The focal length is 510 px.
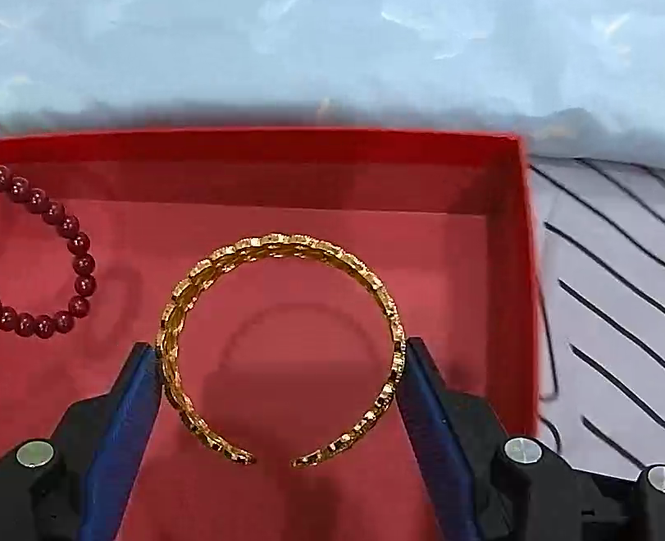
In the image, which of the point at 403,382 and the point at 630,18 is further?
the point at 630,18

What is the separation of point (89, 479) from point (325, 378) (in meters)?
0.113

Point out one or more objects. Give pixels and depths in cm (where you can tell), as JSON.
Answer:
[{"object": "red open box", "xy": [509, 268], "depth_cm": 16.1}, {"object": "beads", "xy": [47, 251], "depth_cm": 21.7}, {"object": "gold open bangle", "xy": [277, 341]}]

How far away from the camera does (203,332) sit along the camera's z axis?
0.192m

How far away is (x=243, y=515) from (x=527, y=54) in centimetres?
21.0

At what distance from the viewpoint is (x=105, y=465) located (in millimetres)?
77

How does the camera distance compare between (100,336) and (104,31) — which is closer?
(100,336)

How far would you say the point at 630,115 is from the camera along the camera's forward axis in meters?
0.175

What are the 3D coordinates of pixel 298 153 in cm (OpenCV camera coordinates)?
(-1.2, -4.2, 18.0)

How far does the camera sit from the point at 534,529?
0.063 metres

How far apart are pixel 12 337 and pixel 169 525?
0.115 metres

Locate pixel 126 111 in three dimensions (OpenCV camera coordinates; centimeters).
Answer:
(-9.3, -7.2, 20.9)

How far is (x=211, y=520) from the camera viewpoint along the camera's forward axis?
0.523 ft

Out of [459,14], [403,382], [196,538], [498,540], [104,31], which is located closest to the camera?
[498,540]

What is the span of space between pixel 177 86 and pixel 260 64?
0.039 metres

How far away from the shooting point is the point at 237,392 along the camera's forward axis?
180 mm

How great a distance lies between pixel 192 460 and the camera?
0.557 ft

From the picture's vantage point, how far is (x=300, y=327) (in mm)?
188
